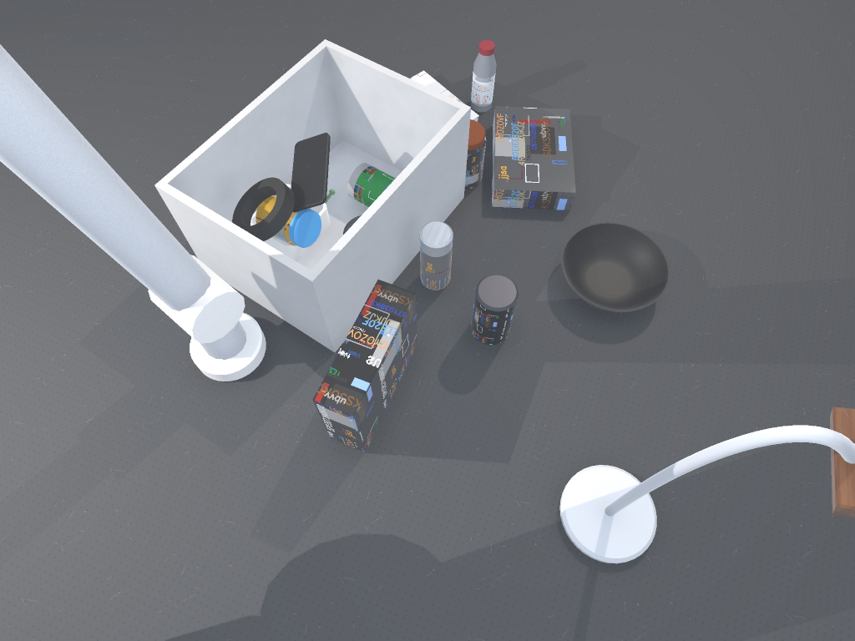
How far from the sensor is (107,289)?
1.052 meters

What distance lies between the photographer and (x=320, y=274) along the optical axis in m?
0.807

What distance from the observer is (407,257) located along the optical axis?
1053mm

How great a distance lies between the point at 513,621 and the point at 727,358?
0.545m

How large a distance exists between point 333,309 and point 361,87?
1.405 ft

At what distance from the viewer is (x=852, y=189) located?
1.161 meters

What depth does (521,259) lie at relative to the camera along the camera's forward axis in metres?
1.081

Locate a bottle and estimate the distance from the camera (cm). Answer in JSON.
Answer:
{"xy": [483, 78], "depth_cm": 118.7}

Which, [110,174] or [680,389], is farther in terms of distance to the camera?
[680,389]

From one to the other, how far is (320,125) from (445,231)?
1.231 feet

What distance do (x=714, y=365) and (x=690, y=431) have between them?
130mm

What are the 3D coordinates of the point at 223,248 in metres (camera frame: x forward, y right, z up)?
(0.916, -0.313, 0.111)

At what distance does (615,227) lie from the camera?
3.482 ft

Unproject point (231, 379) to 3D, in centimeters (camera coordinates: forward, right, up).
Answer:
(95.8, -31.5, -9.5)

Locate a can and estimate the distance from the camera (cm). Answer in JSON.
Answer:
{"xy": [436, 254], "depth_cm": 95.2}

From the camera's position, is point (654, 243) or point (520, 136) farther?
point (520, 136)

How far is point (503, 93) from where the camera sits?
4.234 feet

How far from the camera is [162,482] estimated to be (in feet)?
2.916

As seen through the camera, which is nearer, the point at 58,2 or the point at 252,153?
the point at 252,153
